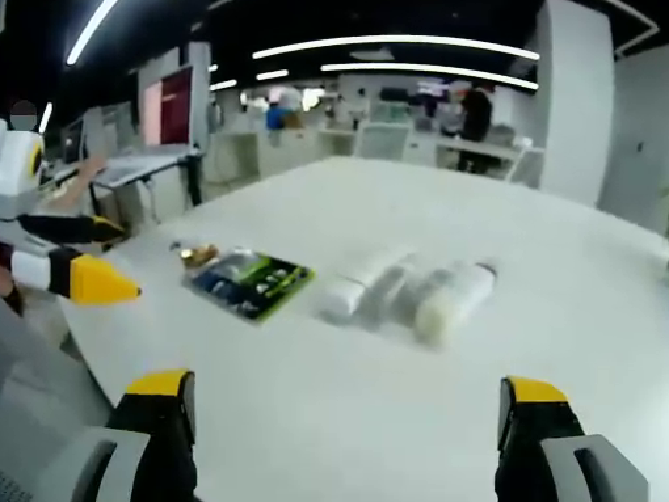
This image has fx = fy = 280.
Q1. how far apart the surface at [514, 176] and the surface at [247, 114]
Answer in mm. Return JSON.
A1. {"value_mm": 3005}

Q2. how far apart the surface at [522, 292] and the surface at [261, 210]
Answer in mm. Return JSON.
A2. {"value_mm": 531}

Q3. how far apart the surface at [534, 241] and the surface at [276, 273]
Answer in mm. Return JSON.
A3. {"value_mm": 508}

Q4. The surface at [534, 241] or the surface at [451, 422]: which one is farther away from the camera? Return JSON.
A4. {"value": "surface at [534, 241]"}

Q5. What's the z-distance of the surface at [514, 176] from the camera, in mm? Return JSON.
A5. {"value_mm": 1580}

Q6. how much further back is the surface at [261, 210] compared to the surface at [276, 273]
Answer in mm. Return JSON.
A6. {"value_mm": 229}

Q7. In this photo, does the surface at [247, 114] lie less than 2000 mm from the point the shot was taken from? Return JSON.
A7. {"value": false}

Q8. What's the depth to the surface at [522, 292], in mm? Return JSON.
A8. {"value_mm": 325}

